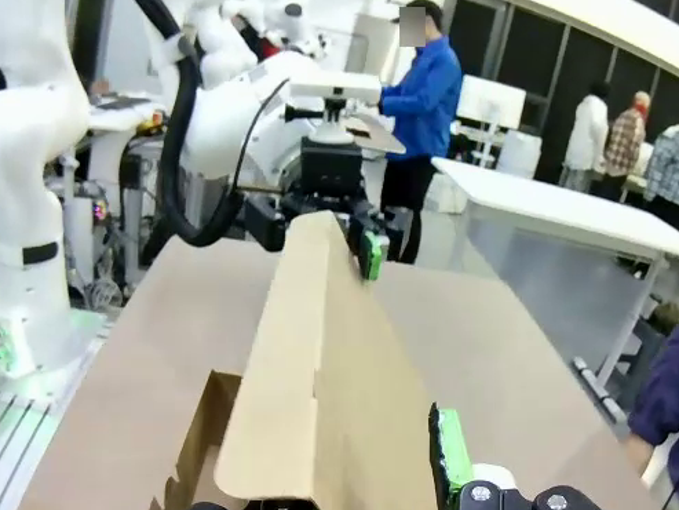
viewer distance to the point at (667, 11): 197 in.
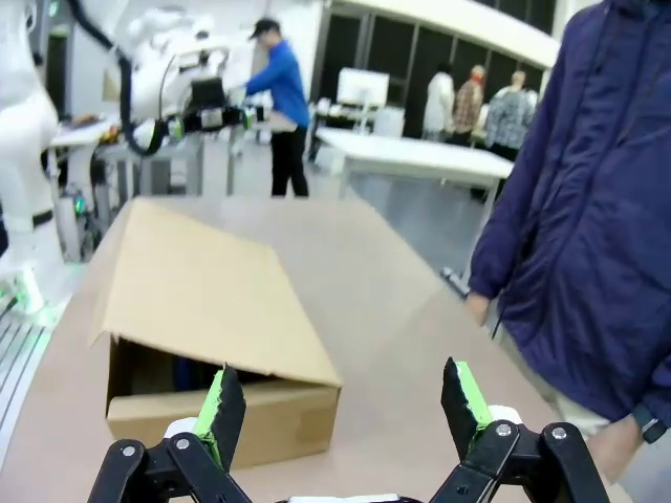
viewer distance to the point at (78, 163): 70 in.
